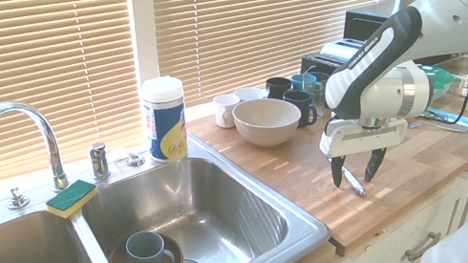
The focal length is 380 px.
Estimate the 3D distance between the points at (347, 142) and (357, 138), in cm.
2.6
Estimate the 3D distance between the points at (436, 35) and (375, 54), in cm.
8.9
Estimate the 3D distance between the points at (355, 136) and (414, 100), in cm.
17.8
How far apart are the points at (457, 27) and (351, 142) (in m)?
0.380
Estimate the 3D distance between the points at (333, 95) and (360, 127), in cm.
17.6
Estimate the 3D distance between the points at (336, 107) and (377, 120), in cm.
16.0
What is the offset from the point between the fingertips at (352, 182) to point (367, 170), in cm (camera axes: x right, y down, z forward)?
3.6, -2.6, 0.5
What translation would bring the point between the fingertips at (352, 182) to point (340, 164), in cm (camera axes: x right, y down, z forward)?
-5.0, -4.9, -5.1
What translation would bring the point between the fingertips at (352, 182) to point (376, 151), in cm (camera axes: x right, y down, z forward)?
3.9, -7.6, -3.4
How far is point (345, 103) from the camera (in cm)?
66.1
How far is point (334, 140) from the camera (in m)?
0.799
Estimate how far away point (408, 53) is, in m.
0.538
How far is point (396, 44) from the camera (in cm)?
53.7
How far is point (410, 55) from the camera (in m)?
0.541
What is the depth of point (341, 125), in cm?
79.2
